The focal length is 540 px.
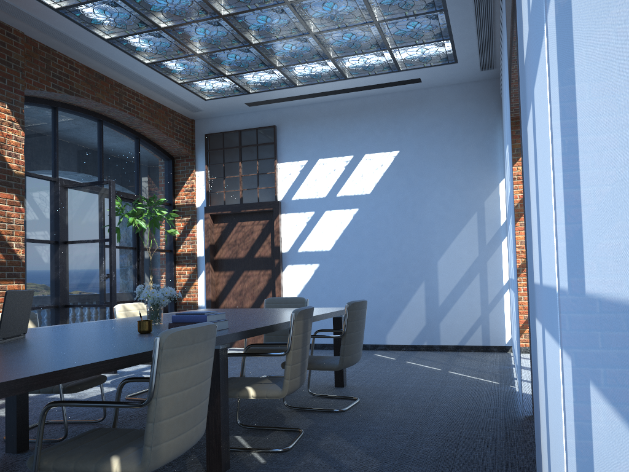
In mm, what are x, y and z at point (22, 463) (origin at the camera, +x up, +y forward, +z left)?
(-1296, 3426, 1838)

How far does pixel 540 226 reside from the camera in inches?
65.0

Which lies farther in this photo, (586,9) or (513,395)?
(513,395)

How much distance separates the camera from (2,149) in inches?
230

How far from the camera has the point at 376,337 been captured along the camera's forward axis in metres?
8.45

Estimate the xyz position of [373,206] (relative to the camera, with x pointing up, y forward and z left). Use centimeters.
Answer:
(80, 854, -92)

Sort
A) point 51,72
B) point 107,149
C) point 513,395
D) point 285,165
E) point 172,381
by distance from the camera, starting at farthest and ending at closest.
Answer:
point 285,165, point 107,149, point 51,72, point 513,395, point 172,381

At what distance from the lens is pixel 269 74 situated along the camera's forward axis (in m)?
7.66

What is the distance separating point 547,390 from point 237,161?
815 centimetres

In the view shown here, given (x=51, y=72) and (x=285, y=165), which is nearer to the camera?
(x=51, y=72)

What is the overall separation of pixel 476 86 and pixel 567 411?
7.76 m

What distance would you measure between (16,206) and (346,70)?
4539 mm

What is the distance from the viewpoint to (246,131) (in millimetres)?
9245

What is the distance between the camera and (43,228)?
22.7 feet

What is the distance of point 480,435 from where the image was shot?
3.77 meters

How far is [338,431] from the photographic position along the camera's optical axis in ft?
13.0

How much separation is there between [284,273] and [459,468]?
609 centimetres

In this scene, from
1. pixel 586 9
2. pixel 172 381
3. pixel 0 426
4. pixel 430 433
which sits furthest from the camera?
pixel 0 426

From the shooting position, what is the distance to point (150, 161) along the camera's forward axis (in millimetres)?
9147

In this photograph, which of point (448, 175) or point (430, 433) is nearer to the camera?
point (430, 433)

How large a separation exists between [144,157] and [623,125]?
9.12m

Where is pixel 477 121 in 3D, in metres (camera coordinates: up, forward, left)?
(2.02, 8.07, -2.42)

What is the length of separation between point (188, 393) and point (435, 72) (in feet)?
21.8
